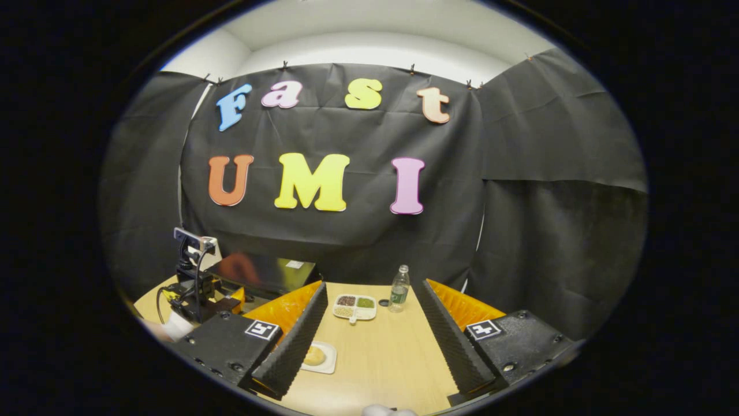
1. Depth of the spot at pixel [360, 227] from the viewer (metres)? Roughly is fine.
0.89 m
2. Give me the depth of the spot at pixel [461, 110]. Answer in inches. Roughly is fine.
33 in
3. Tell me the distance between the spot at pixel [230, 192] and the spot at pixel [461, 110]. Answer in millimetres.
1406 mm
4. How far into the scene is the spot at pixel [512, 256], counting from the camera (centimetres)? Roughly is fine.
65 cm
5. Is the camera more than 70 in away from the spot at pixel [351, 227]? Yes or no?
no
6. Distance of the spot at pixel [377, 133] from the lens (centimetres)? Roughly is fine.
87 cm
